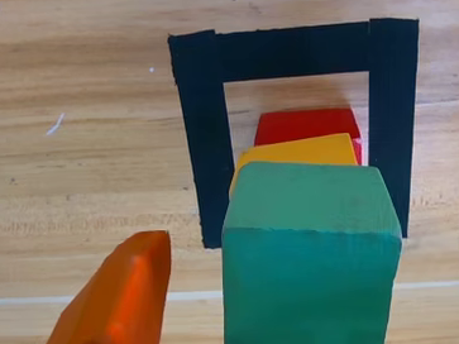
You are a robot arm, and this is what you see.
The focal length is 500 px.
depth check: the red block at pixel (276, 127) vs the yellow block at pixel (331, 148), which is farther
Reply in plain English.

the red block

